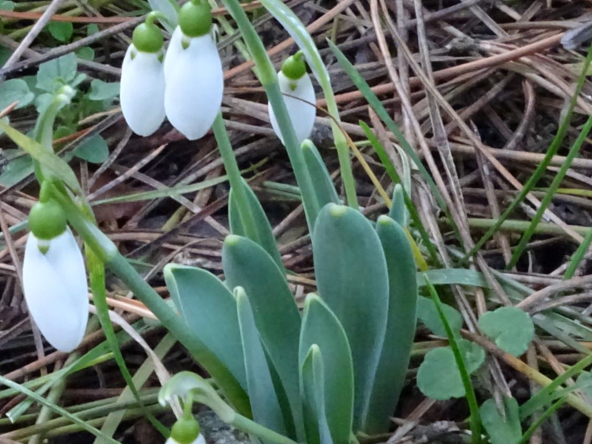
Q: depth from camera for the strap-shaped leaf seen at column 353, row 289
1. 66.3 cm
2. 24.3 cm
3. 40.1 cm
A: 2
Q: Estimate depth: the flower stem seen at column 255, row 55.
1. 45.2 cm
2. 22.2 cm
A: 2
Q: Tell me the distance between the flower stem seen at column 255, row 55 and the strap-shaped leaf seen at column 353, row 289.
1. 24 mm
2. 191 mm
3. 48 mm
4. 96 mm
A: 3
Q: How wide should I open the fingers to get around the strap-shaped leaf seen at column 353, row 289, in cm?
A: 1.2 cm
